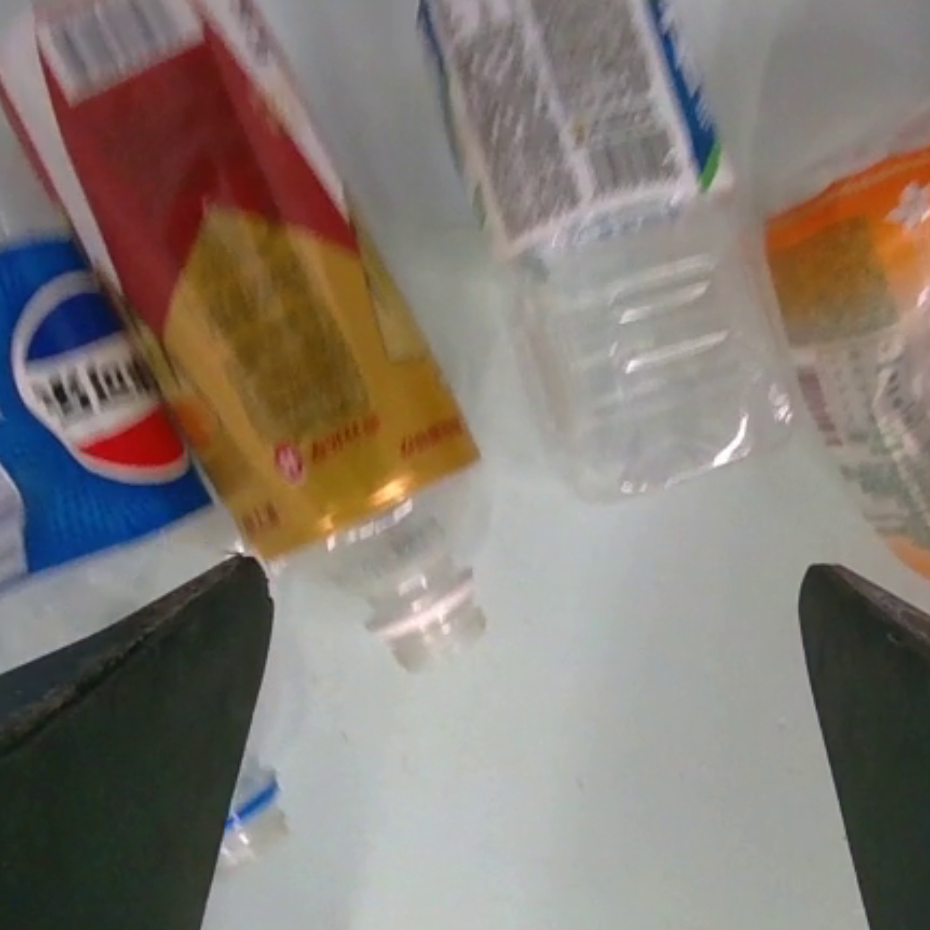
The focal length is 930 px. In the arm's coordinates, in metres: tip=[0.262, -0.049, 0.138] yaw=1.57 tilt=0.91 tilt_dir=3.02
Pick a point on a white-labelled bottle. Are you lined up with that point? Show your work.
White-labelled bottle: at (594, 167)
Where the gripper would land if it went straight down: (464, 541)
Error right in the picture ≈ 0.026 m
Error up in the picture ≈ 0.094 m
Picture right, in the arm's axes = (cos(yaw), sin(yaw)) = (cos(1.57), sin(1.57)) = (0.001, 1.000)
Picture up, in the arm's axes = (-sin(yaw), cos(yaw)) = (-1.000, 0.001)
Move = error right · picture right + error up · picture up = 0.026 · (0.001, 1.000) + 0.094 · (-1.000, 0.001) = (-0.094, 0.026) m
Goal = tip + move = (0.262, -0.049) + (-0.094, 0.026) = (0.168, -0.023) m
Distance to move = √((-0.094)² + 0.026²) = 0.098 m
Lined up (within 0.02 m)? 0.098 ≥ 0.02, so no
